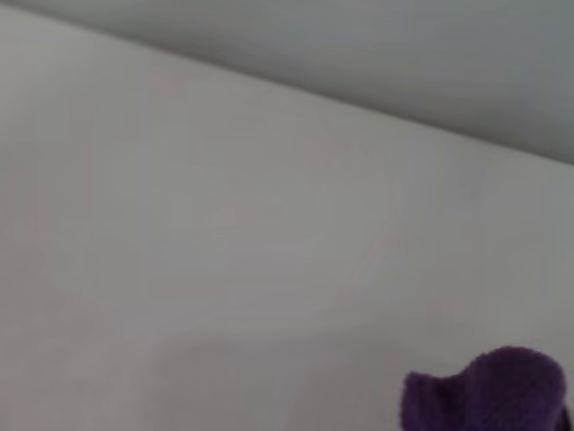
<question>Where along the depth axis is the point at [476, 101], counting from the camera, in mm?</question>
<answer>roughly 426 millimeters</answer>
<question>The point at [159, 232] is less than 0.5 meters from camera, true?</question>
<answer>yes</answer>
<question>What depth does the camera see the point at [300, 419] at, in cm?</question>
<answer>roughly 30.0 centimeters</answer>
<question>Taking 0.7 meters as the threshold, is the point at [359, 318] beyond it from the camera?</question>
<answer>no</answer>
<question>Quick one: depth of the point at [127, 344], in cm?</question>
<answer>roughly 32.5 centimeters</answer>
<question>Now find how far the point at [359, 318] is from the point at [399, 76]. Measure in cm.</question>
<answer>roughly 16.9 centimeters</answer>
